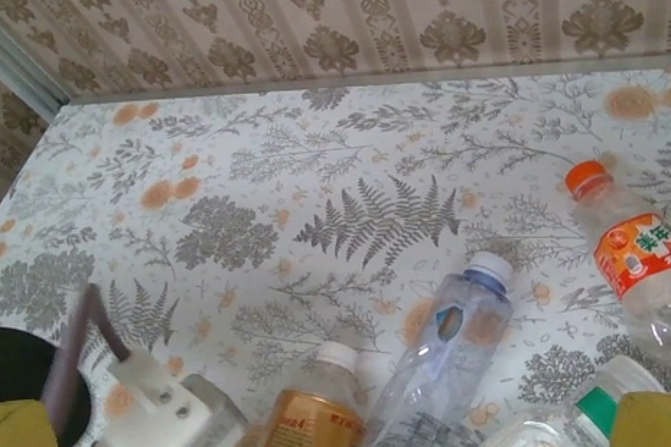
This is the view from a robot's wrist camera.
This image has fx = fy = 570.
(1) If a laser pointer's dot moved from the blue bottle at (445, 339) to the orange-cap bottle at (647, 266) on a screen displaying this picture, would it travel left or right?
Solution: right
(2) Hand placement for shoving the blue bottle at (445, 339) toward the gripper: right or left side of it, from the camera's view?
Solution: right
(3) Camera's-eye view: which sideways move, right or left, would carry the gripper clear of the orange-cap bottle at (647, 266)?
Solution: left
